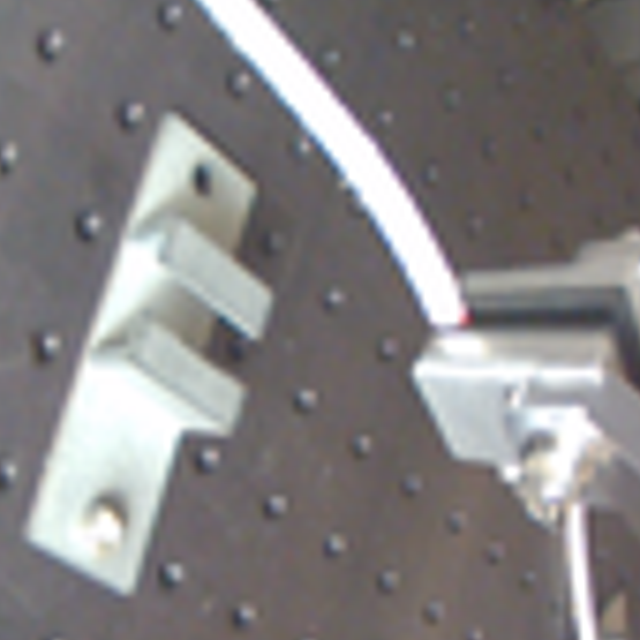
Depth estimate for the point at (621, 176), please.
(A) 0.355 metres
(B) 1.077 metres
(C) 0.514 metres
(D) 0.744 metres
A
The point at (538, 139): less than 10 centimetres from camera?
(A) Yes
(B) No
B
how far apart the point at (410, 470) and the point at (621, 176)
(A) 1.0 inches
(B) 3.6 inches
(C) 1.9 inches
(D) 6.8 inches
D
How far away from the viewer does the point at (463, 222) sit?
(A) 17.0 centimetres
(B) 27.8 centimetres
B
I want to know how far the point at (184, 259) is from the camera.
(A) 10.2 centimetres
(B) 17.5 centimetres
B
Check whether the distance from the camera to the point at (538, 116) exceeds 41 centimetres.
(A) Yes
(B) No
B
